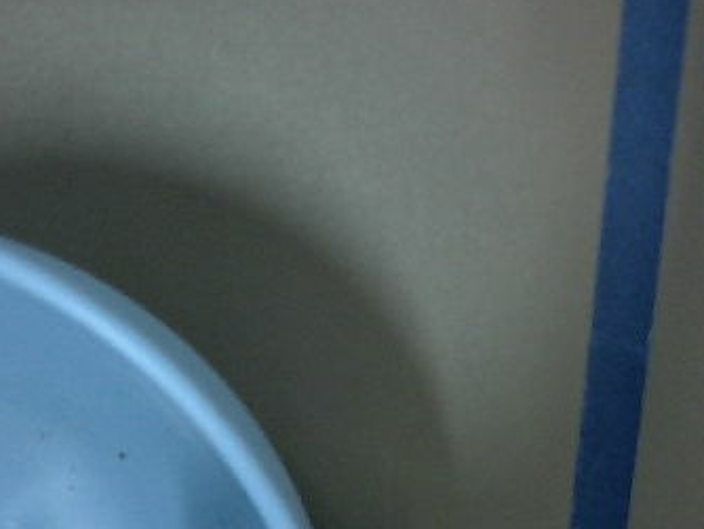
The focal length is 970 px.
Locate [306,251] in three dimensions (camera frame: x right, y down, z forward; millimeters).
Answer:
(-8, -2, 169)

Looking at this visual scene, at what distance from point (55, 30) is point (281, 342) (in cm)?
6.6

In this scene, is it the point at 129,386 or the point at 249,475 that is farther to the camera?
the point at 129,386

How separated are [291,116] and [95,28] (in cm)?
3.7

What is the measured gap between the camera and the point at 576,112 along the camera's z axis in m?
0.164

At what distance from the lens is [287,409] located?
0.174m

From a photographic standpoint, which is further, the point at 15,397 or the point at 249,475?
the point at 15,397

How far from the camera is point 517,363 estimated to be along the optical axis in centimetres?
16.9

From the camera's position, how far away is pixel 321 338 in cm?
17.1

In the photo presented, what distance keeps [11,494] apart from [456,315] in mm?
88

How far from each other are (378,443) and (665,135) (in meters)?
0.071

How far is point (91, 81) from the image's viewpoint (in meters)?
0.170

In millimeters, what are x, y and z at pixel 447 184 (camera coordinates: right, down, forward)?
(16, -13, 166)

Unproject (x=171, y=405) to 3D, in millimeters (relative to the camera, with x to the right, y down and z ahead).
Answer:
(-31, 24, 166)

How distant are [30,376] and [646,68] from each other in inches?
4.54

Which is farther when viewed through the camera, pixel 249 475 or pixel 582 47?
pixel 582 47

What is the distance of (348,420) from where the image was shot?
6.81 inches

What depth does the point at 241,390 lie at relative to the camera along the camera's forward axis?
0.175 meters

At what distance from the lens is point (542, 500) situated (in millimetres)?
172

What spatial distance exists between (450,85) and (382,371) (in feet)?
0.163

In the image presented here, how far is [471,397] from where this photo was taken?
0.170 meters
